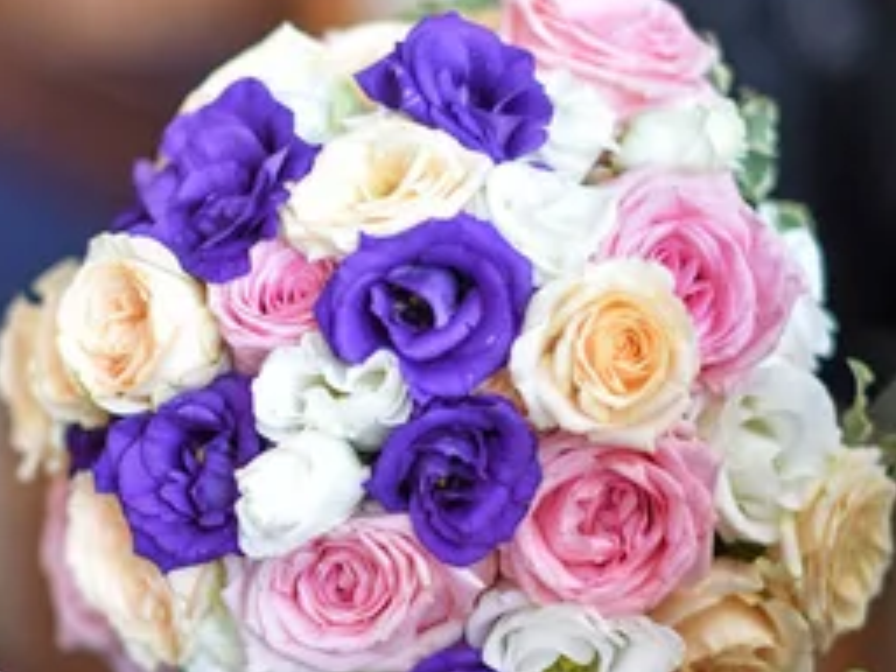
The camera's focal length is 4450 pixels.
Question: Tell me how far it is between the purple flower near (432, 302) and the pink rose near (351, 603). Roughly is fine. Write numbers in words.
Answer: Eight centimetres.

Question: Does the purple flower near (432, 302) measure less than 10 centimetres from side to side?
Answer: Yes.

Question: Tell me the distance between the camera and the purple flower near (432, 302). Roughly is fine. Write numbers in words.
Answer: One hundred ten centimetres.

